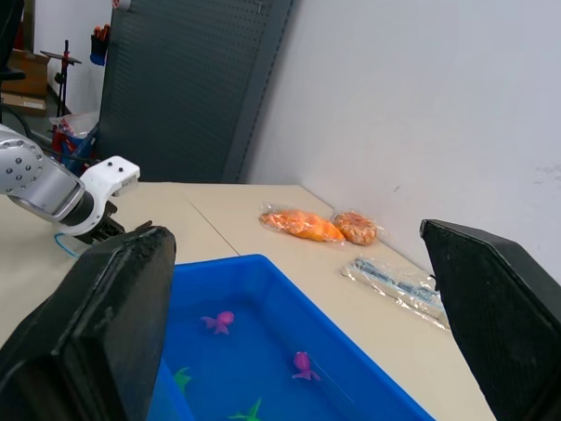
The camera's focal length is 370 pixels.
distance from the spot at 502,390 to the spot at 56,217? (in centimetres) The distance is about 42.3 cm.
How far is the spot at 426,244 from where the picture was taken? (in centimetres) It's 10.0 cm away.
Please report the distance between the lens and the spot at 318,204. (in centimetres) It's roughly 89.6 cm from the lens.
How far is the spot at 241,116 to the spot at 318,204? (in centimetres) ~37.0 cm
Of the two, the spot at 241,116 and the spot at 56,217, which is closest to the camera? The spot at 56,217, it seems.
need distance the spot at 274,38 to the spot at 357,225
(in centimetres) I'd say 55.7 cm.
